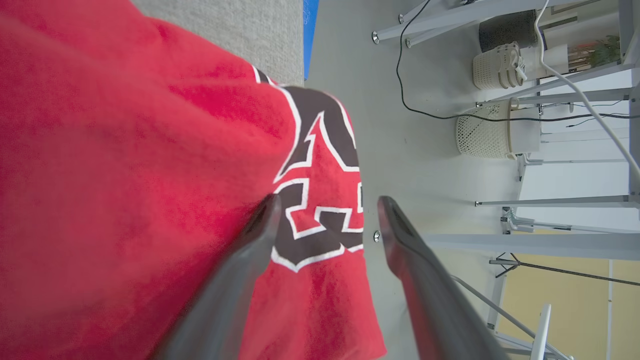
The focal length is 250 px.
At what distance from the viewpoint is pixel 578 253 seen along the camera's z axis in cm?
47.1
